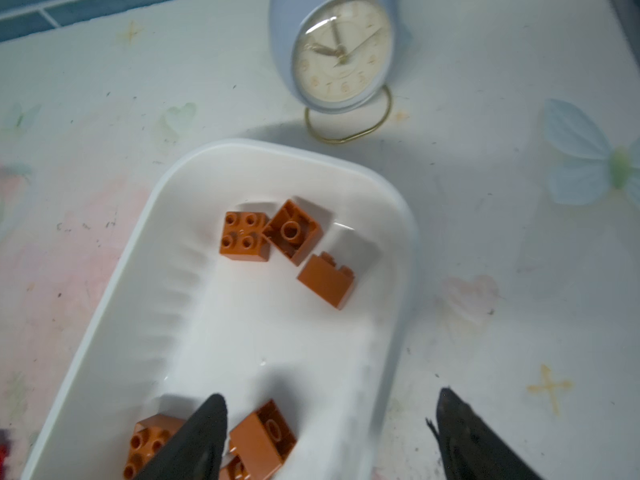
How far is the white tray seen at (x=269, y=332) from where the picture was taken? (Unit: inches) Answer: Close to 7.8 inches.
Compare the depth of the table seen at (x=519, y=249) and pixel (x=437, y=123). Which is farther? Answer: Pixel (x=437, y=123) is more distant.
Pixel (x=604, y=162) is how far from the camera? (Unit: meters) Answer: Pixel (x=604, y=162) sits about 0.193 meters away.
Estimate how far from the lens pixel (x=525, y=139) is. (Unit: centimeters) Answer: Estimated at 20.8 centimeters.
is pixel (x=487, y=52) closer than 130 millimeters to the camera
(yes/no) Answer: No
